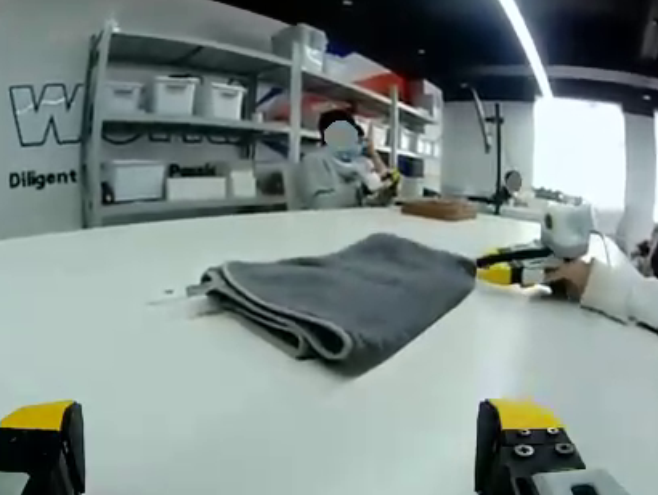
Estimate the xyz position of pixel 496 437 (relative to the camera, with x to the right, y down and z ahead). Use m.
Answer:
(0.054, 0.056, 0.083)

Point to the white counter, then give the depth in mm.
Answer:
(239, 466), 136 mm

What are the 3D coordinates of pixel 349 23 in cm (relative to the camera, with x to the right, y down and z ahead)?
(32.0, -252.3, 326.0)

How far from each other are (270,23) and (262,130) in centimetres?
144.8

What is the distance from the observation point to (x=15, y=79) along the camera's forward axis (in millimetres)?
1358

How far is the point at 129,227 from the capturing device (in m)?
0.777

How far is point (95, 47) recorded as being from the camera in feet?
5.715

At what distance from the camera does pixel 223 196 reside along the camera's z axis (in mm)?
2520

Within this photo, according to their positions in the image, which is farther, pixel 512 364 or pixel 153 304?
pixel 153 304

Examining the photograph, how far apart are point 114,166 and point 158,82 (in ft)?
1.979

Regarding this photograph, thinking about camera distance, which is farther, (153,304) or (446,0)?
(446,0)

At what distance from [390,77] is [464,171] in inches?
87.40

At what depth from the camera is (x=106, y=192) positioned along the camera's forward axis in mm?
1892

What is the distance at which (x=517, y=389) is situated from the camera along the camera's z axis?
0.687 feet

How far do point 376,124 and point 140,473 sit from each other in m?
3.804

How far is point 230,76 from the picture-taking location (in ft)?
8.945

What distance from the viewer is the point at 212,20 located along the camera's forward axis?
2.467 metres

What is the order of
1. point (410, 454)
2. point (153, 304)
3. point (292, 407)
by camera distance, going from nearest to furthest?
point (410, 454)
point (292, 407)
point (153, 304)
